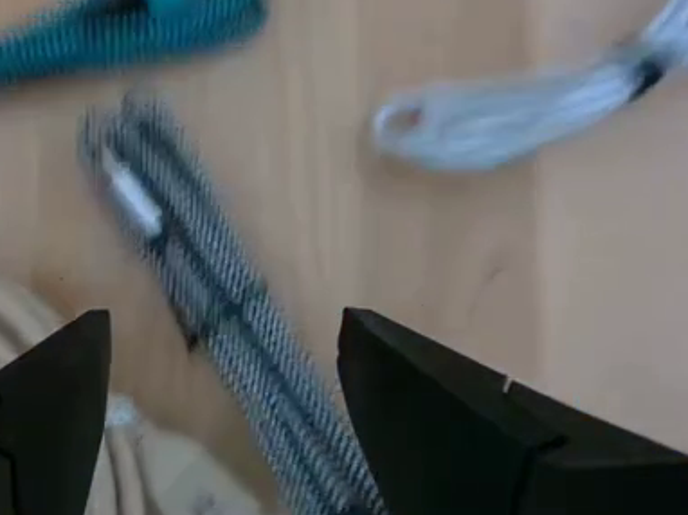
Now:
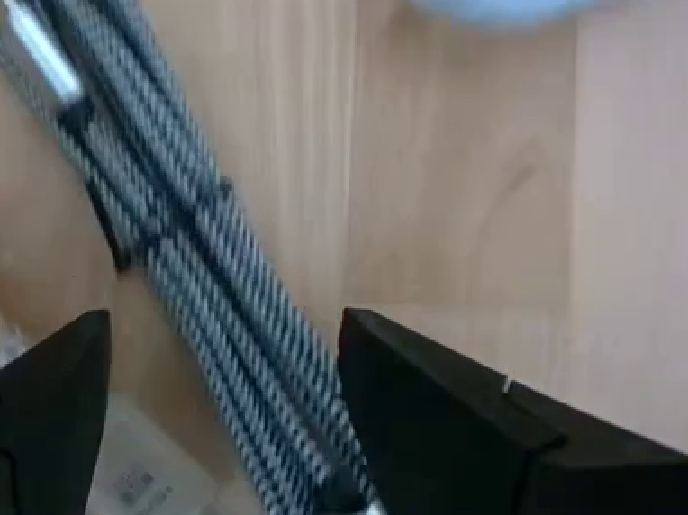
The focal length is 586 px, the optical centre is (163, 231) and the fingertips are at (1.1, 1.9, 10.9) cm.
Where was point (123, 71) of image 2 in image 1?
[188, 207]
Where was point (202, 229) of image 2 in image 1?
[247, 318]
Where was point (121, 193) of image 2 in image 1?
[189, 294]
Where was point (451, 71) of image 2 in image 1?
[432, 201]
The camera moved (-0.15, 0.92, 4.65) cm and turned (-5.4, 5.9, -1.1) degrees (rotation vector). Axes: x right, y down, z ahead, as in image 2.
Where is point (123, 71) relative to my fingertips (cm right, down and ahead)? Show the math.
Match in image 1: (188, 207)
Lens distortion: small
With the camera's turn undone = (188, 207) rotated by (5.4, -5.9, 1.1) degrees = (129, 151)
Disparity in y = 151 - 71 = 80 px
Pixels from centre = 151 - 231 = -80 px
Depth = (focal length * move down - pixels from centre * move ahead) / disparity = (586 * 0.92 - (-80) * 4.65) / 80 = (539.12 - (-372)) / 80 = 911.12 / 80 = 11.4 cm
Right of the camera = (x - centre x) * depth / focal length = (123 - 163) * 11.4 / 586 = -0.8 cm
Down from the camera = (y - centre y) * depth / focal length = (71 - 231) * 11.4 / 586 = -3.1 cm
From the fingertips = (right, down, depth) - fingertips = (-0.8, -3.1, 11.4) - (1.1, 1.9, 10.9) = (-1.9, -5.0, 0.5) cm
Would closing now pinch that exact spot? no
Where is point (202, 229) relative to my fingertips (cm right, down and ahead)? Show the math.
Match in image 1: (247, 318)
Lens distortion: small
With the camera's turn undone = (247, 318) rotated by (5.4, -5.9, 1.1) degrees = (184, 263)
Disparity in y = 263 - 229 = 34 px
Pixels from centre = 263 - 231 = 32 px
Depth = (focal length * move down - pixels from centre * move ahead) / disparity = (586 * 0.92 - 32 * 4.65) / 34 = (539.12 - 148.8) / 34 = 390.32 / 34 = 11.5 cm
Right of the camera = (x - centre x) * depth / focal length = (202 - 163) * 11.5 / 586 = 0.8 cm
Down from the camera = (y - centre y) * depth / focal length = (229 - 231) * 11.5 / 586 = 0.0 cm
From the fingertips = (right, down, depth) - fingertips = (0.8, 0.0, 11.5) - (1.1, 1.9, 10.9) = (-0.3, -1.9, 0.6) cm
Would closing now pinch that exact spot? maybe
